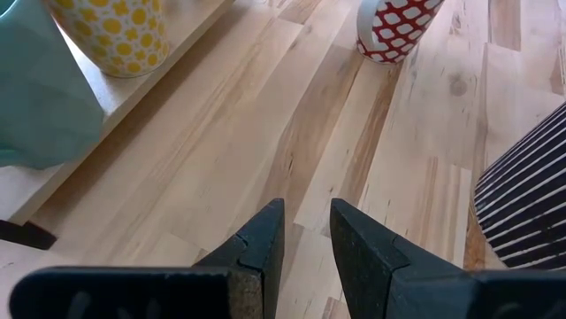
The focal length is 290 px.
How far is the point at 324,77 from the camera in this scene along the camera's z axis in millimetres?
320

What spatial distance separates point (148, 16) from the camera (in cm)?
21.1

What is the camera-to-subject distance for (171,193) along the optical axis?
0.788ft

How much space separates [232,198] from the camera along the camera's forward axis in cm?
24.0

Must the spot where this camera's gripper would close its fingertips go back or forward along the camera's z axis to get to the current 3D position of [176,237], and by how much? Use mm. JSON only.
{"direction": "forward", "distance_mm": 112}

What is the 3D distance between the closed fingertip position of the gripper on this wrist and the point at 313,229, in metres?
0.125

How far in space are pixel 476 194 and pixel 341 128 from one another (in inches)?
5.19

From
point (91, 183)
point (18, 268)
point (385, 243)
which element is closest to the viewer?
point (385, 243)

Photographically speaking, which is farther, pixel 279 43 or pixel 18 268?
pixel 279 43

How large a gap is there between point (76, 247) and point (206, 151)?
0.123 meters

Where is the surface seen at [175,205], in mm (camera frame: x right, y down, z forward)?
(-90, 35, 235)

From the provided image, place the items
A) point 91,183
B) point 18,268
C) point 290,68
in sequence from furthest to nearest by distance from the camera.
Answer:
point 290,68 → point 91,183 → point 18,268

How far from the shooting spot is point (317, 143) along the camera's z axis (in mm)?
273

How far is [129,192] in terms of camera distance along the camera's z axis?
239 millimetres

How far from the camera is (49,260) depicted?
0.684 ft

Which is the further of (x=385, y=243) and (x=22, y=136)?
(x=22, y=136)

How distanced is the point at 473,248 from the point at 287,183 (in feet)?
0.516

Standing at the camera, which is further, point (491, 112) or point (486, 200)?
point (491, 112)

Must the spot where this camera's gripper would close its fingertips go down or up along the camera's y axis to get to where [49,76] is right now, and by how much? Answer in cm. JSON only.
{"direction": "up", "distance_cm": 6.7}

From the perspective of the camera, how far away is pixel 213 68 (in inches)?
12.64

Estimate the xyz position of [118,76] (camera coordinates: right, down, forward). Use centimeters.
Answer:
(-14.2, -7.3, 24.4)

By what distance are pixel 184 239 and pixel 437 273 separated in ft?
0.657

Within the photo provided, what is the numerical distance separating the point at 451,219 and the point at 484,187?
0.128 feet

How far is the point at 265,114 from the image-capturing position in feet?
0.949

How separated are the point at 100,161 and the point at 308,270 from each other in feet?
0.666

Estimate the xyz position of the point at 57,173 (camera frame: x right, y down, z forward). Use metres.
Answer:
(-0.160, 0.008, 0.198)

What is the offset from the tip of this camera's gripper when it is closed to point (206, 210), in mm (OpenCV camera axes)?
(-74, 20, 124)
